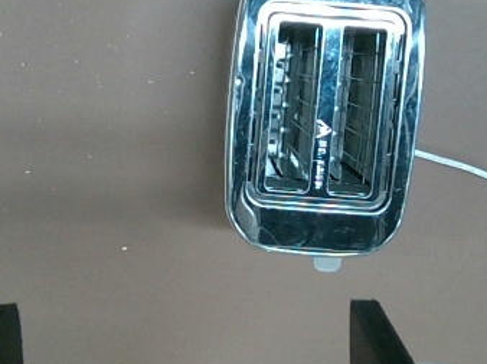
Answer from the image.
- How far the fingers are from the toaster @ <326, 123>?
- Distance is 0.306m.
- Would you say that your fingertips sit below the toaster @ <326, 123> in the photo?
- Yes.
